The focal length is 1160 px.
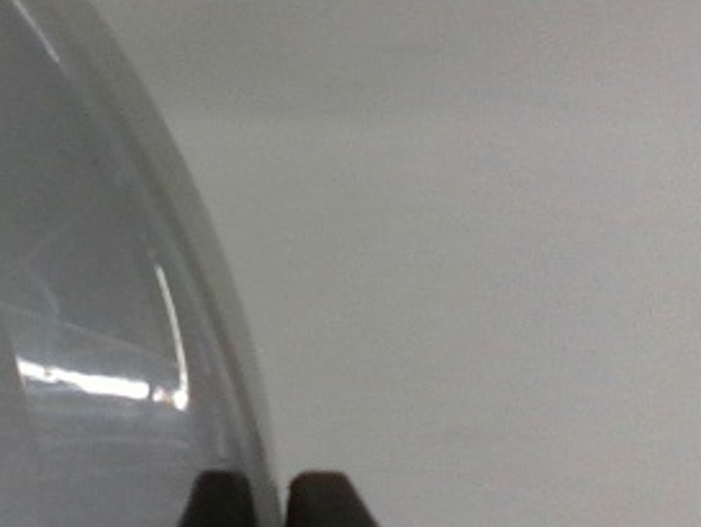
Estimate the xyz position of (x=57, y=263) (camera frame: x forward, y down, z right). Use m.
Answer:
(0.124, 0.000, -0.032)

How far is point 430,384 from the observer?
0.852 feet

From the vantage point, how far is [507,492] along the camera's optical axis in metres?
0.26

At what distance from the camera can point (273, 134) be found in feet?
0.84

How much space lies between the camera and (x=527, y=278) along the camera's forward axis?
0.835ft

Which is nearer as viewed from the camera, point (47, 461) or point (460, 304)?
point (47, 461)

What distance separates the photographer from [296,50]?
0.25 metres

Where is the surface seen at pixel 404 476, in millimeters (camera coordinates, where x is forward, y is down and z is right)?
(263, 48, 12)

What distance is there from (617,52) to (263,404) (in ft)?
0.35

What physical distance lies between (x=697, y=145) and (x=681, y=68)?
0.02 m

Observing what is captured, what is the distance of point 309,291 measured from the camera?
260 mm

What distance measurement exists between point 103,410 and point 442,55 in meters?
0.14

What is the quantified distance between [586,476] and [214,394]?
0.08 metres

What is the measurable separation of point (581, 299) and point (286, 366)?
0.07 meters

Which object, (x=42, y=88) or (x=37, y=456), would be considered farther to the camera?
(x=42, y=88)

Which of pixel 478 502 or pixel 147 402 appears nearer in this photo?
pixel 147 402

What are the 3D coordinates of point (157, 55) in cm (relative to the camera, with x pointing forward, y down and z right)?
(25.7, -4.7, -4.3)

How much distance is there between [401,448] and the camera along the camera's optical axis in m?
0.26

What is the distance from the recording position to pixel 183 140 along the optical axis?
259mm

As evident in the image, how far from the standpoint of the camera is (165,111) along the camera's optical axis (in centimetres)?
25.8
